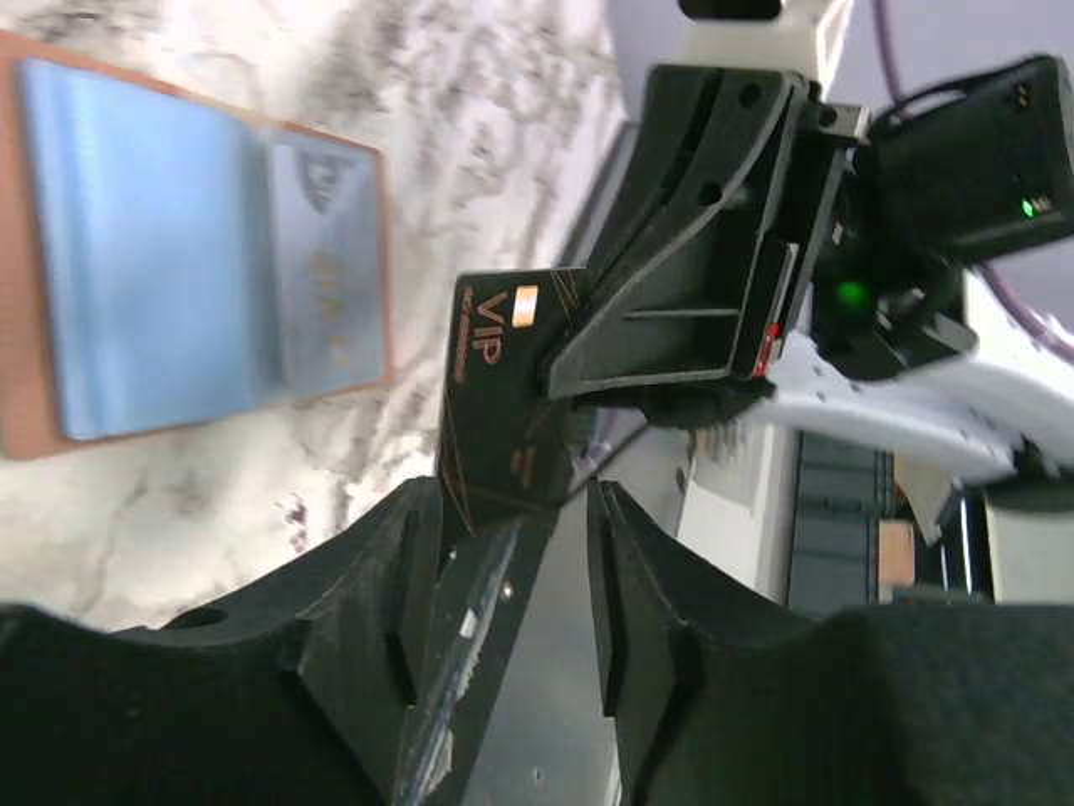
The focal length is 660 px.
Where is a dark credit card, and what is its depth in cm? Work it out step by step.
Pixel: (500, 457)
Edge pixels: (498, 524), (523, 273)
Span in the image = sqrt((523 - 498)^2 + (524 - 273)^2) = 252 px
Physical span: about 7.7 cm
Depth = focal length * physical span / span in the image = 660 * 7.7 / 252 = 20.2 cm
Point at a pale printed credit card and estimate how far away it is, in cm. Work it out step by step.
Pixel: (326, 183)
Edge pixels: (324, 139), (338, 390)
Span in the image = sqrt((338 - 324)^2 + (390 - 139)^2) = 251 px
Physical span: about 9.6 cm
Depth = focal length * physical span / span in the image = 660 * 9.6 / 251 = 25.2 cm
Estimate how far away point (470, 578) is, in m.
0.407
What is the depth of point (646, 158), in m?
0.220
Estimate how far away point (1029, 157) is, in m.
0.221
